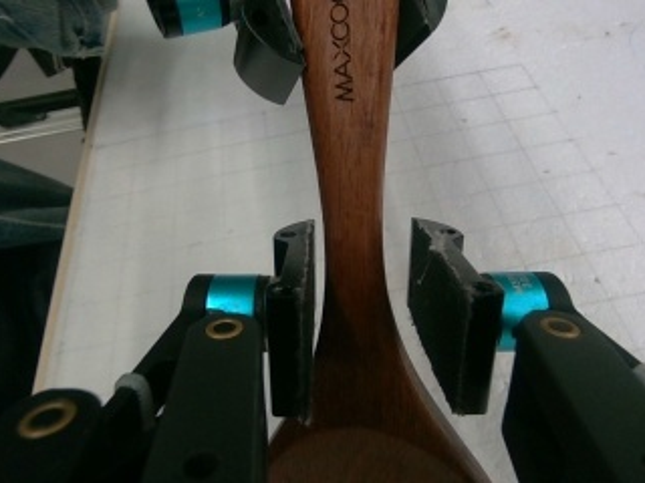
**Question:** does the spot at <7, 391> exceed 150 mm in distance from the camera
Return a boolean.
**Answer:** True

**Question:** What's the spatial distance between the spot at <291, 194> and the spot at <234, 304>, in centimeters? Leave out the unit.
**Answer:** 13.5

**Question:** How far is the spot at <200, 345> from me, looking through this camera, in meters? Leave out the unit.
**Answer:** 0.062

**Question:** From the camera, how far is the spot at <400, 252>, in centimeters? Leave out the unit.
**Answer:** 18.2

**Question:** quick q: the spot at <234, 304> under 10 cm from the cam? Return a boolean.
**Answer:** True

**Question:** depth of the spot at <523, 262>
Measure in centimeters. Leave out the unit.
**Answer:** 17.4

